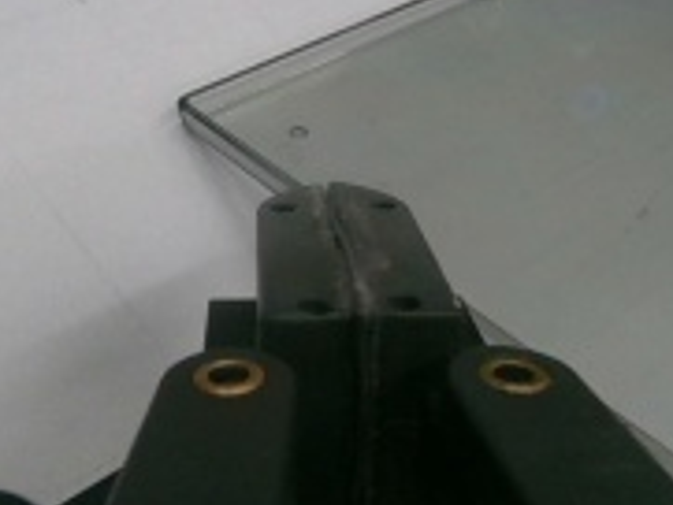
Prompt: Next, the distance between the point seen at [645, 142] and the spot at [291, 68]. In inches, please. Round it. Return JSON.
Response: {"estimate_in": 3}

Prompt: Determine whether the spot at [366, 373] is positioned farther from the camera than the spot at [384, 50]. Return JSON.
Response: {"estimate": false}

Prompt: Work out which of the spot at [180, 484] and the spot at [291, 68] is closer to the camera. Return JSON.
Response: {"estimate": "spot at [180, 484]"}

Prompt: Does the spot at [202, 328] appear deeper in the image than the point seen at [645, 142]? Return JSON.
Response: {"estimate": false}

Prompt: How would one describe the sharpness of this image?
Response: Soft and slightly blurry

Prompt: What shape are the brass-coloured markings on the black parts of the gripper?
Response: Round rings

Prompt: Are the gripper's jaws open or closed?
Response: The gripper's jaws are closed.

